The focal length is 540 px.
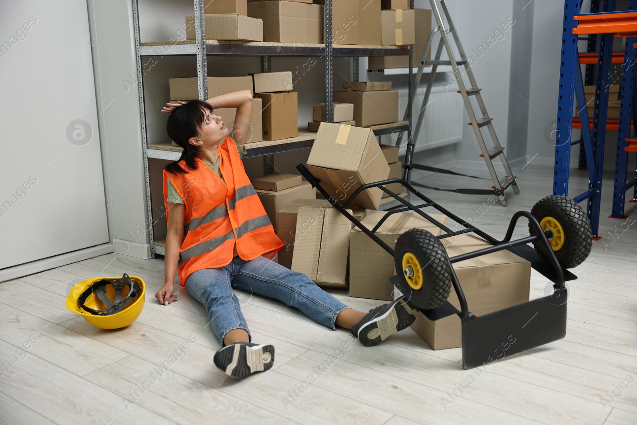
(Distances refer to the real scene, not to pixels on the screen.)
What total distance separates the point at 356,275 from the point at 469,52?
3.56 meters

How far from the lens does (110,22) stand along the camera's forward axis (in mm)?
2615

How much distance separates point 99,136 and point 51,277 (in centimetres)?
77

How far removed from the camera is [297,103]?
3273mm

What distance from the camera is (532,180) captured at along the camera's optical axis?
15.3 ft

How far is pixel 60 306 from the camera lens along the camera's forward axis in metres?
2.19

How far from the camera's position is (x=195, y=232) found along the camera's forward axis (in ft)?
7.20

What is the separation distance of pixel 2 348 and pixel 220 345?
29.4 inches

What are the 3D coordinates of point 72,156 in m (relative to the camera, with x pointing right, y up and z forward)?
(-1.22, 0.28, 2.68)

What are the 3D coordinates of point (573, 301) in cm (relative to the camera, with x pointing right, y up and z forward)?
(101, -35, 216)

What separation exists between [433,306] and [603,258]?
5.08 feet

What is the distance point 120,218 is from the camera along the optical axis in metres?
2.86

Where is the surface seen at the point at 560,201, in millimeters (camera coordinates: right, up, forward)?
(795, 35, 1782)

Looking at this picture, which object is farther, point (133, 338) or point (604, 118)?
point (604, 118)

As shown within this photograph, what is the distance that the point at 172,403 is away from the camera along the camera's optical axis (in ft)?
4.91

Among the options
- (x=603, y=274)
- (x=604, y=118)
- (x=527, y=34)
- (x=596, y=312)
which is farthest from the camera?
(x=527, y=34)

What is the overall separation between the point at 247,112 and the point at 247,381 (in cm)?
128

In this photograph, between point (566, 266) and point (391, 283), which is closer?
point (566, 266)

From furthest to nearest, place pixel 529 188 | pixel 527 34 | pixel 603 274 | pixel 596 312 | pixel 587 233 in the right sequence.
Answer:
pixel 527 34, pixel 529 188, pixel 603 274, pixel 596 312, pixel 587 233

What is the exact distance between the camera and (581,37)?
4910 millimetres

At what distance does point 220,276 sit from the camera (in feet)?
6.87

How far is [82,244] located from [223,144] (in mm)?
1029

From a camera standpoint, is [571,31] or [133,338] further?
[571,31]
